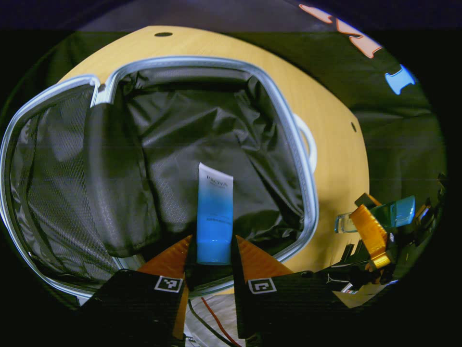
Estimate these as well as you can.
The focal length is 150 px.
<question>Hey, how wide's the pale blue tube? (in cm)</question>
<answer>Around 3.5 cm.</answer>
